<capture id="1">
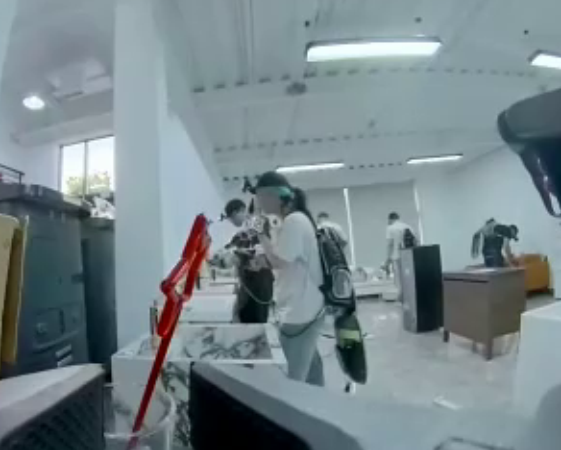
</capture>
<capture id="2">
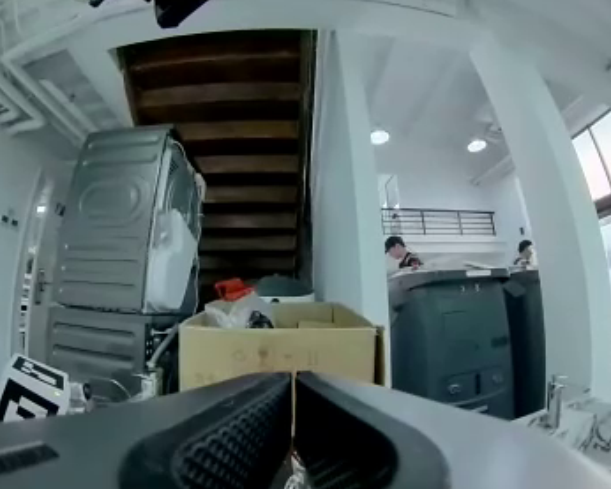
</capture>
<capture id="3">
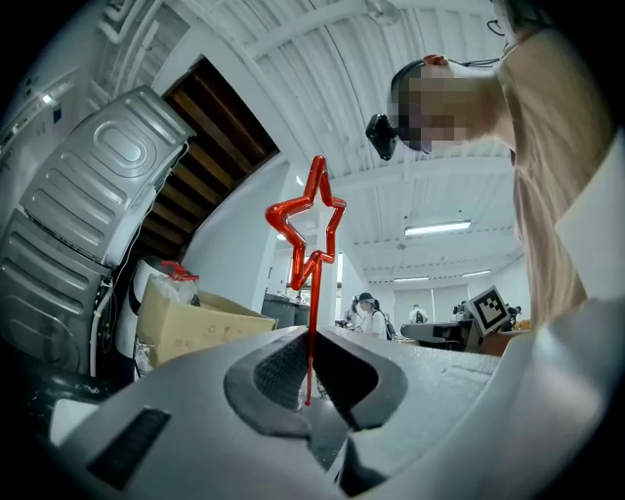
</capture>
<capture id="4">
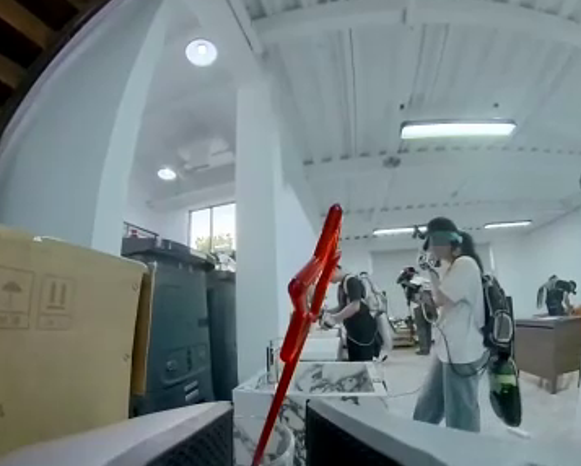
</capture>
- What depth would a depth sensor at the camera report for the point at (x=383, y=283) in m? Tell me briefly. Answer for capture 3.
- 5.00 m from the camera.
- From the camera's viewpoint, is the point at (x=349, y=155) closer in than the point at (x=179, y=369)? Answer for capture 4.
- no
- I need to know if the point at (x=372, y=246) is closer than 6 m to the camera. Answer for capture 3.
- yes
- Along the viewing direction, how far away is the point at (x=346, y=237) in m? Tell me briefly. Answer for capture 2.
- Its depth is about 1.15 m.
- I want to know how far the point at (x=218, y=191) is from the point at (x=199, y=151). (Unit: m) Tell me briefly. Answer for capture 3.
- Approximately 0.53 m.
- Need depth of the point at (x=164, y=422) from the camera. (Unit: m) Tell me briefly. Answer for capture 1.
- 0.16 m.
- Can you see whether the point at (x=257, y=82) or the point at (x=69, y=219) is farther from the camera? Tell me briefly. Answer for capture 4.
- I'd go with the point at (x=257, y=82).
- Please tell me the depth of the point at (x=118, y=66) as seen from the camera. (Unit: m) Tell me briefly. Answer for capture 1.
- Close to 1.27 m.
